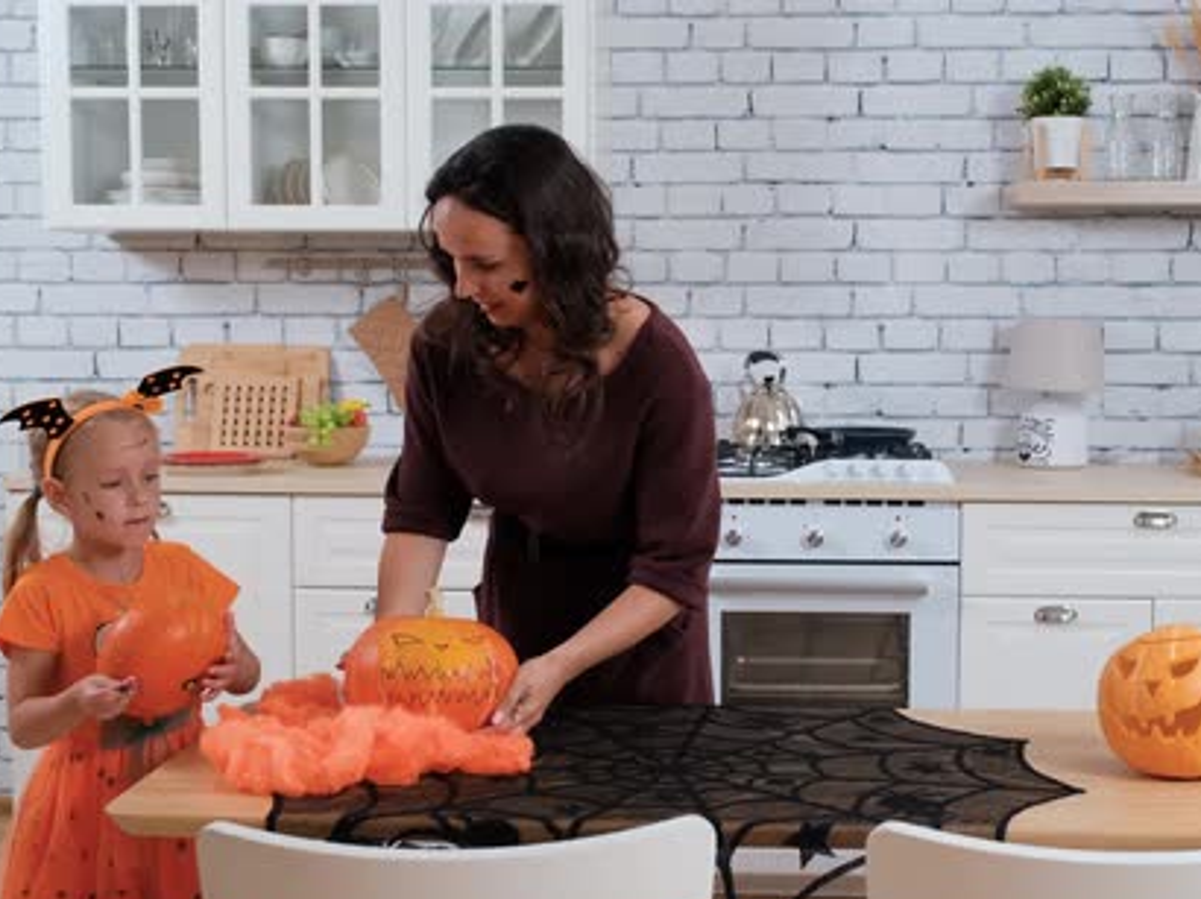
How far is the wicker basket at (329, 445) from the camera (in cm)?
419.5
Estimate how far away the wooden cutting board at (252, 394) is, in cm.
443.8
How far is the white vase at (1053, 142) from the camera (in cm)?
414.1
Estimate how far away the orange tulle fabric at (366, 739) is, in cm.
183.9
